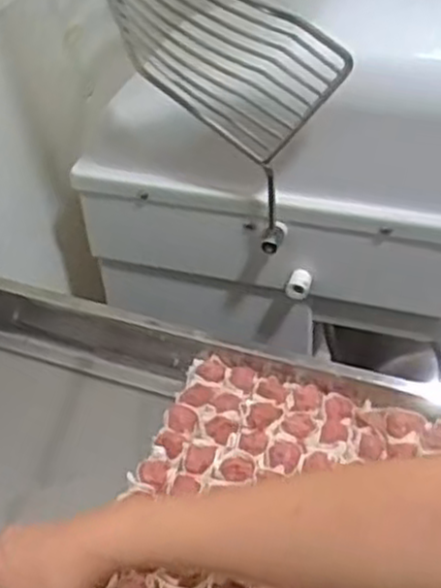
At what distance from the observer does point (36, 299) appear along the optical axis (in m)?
0.759

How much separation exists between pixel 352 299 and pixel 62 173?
0.401 metres

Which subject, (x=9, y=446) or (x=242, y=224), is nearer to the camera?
(x=9, y=446)

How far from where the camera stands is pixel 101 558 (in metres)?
0.446

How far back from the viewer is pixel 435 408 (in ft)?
2.082

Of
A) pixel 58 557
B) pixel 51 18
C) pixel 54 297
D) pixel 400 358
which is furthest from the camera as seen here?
pixel 400 358

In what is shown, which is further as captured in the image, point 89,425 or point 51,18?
point 51,18

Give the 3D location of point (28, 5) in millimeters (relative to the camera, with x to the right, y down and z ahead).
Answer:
(-228, -342, 866)

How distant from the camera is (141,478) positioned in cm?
60.8

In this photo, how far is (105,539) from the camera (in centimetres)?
44.5

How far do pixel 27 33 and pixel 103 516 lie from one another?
629 mm

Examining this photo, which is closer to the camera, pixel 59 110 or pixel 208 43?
pixel 208 43

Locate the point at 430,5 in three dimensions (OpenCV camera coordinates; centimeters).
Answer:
(25.4, -34.7, 89.9)

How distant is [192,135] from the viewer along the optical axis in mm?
770

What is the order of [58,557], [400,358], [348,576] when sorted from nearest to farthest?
[348,576]
[58,557]
[400,358]

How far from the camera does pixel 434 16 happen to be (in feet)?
3.048

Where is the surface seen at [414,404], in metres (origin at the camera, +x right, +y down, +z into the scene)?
(0.156, 0.087, 0.638)

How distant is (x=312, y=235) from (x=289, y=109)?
15.2 centimetres

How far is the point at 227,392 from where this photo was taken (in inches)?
26.03

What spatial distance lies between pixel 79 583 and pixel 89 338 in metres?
0.314

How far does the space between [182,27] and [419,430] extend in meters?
0.389

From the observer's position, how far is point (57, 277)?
0.953 meters
